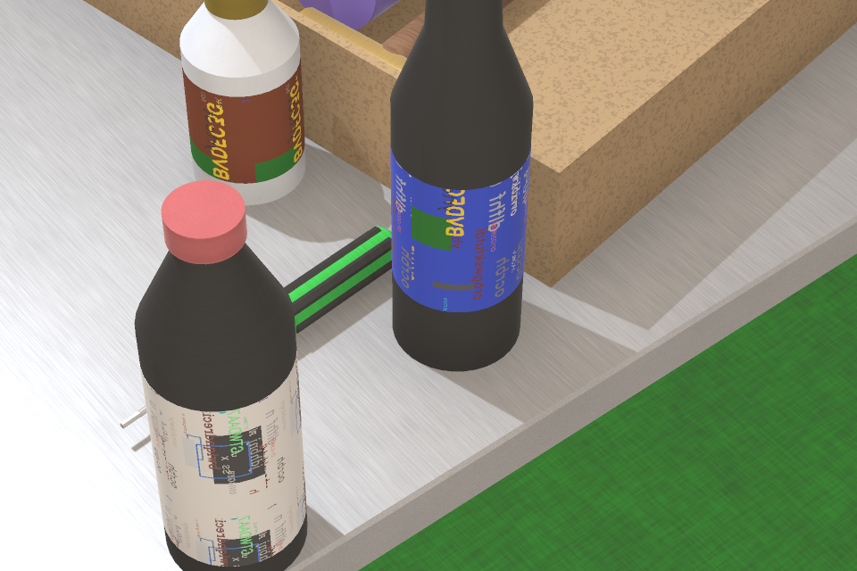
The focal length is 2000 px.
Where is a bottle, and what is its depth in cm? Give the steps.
Position in the image: (221, 391)
Edge pixels: (142, 382), (297, 371)
Span in pixels = √((297 - 142)² + (382 - 371)²) = 155 px
Physical span ≈ 5.9 cm
Depth = focal length × physical span / span in pixels = 2000 × 5.9 / 155 = 76.1 cm
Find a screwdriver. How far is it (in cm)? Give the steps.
Position in the image: (333, 281)
Edge pixels: (326, 258), (352, 295)
Span in pixels = √((352 - 326)² + (295 - 258)²) = 45 px
Physical span ≈ 2.1 cm
Depth = focal length × physical span / span in pixels = 2000 × 2.1 / 45 = 93.3 cm
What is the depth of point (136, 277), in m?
0.96
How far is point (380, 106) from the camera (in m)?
0.97
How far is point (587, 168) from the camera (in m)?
0.92
